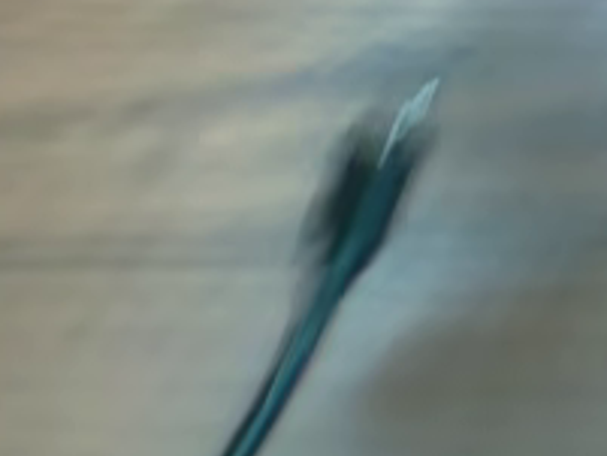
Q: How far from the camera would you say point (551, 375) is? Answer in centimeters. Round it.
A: Approx. 15 cm.
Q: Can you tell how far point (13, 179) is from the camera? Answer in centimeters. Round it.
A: Approx. 18 cm.
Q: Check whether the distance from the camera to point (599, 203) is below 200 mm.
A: Yes.
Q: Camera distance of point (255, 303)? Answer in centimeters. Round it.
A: Approx. 17 cm.
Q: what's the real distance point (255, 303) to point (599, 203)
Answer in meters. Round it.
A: Approx. 0.06 m.
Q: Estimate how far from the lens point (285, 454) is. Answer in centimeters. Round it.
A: Approx. 17 cm.
